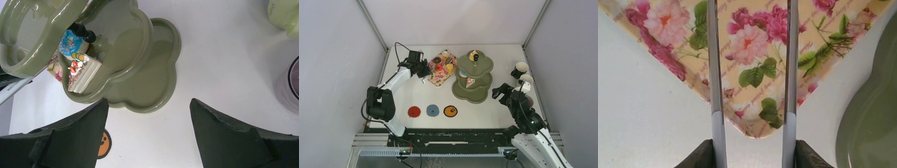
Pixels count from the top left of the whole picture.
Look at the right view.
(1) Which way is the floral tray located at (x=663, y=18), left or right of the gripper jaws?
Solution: left
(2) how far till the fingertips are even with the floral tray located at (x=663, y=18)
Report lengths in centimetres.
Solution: roughly 10.8 cm
